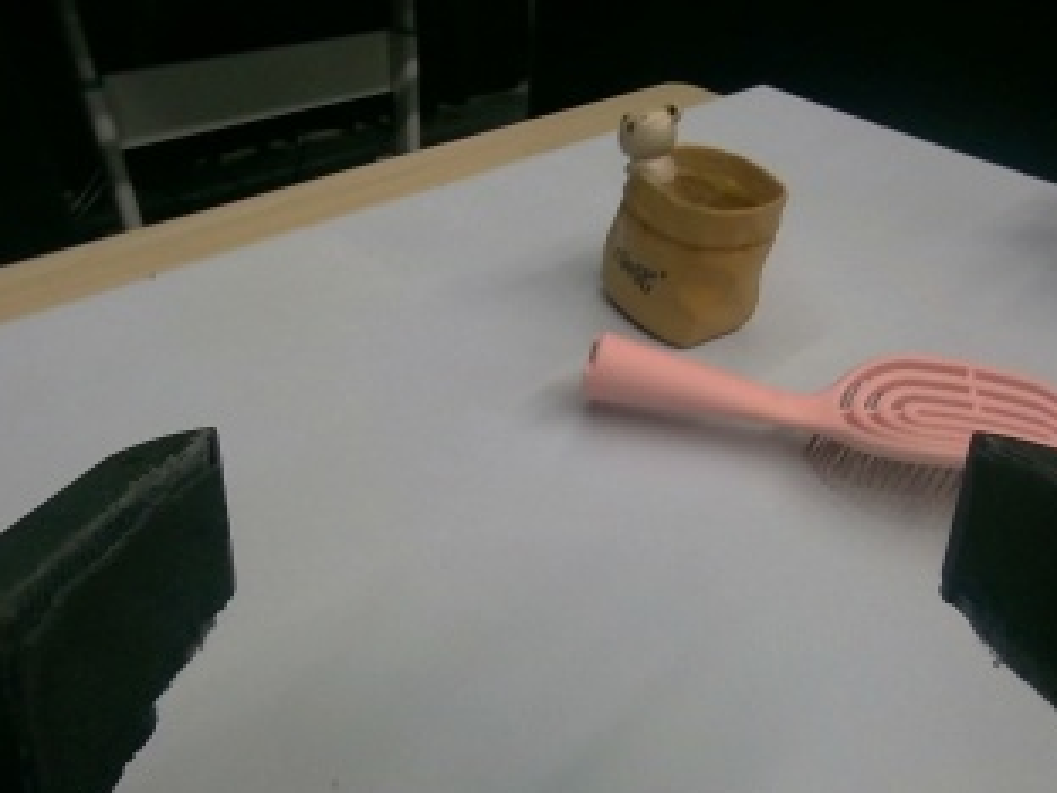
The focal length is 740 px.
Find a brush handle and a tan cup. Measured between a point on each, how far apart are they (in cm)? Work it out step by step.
Brush handle: at (645, 377), depth ~ 31.5 cm
Tan cup: at (699, 225), depth ~ 33.4 cm
Difference across the image ~ 7.5 cm
Depth difference = 33.4 - 31.5 = 1.9 cm
Distance = sqrt(difference across the image**2 + depth difference**2) = sqrt(7.5**2 + 1.9**2) = 7.7 cm
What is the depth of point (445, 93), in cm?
243.4
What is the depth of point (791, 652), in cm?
25.5
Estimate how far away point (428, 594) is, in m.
0.263
